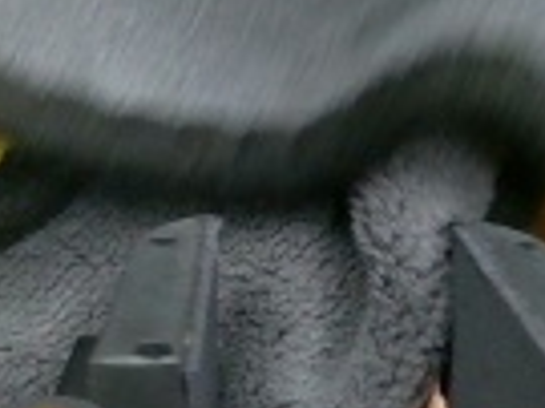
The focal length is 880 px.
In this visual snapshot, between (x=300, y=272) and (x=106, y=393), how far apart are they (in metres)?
0.041

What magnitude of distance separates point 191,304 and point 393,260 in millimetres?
30

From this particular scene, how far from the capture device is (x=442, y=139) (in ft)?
0.365

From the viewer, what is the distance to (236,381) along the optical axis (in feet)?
0.319

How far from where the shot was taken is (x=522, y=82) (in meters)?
0.107

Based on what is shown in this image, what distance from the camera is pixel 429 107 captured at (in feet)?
0.349

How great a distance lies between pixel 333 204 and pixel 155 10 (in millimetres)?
33

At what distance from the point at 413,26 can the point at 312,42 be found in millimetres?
13

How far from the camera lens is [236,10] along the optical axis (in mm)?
108

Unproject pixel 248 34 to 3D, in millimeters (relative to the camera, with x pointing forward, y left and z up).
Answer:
(105, 3, 20)

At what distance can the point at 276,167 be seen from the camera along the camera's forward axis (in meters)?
0.106

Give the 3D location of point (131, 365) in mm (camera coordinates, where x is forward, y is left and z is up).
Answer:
(70, 11, -13)

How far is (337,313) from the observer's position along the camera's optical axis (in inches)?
4.04

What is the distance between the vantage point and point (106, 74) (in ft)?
0.331

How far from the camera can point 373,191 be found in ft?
0.347

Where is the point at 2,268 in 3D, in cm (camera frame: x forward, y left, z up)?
(10.8, 3.4, -0.8)
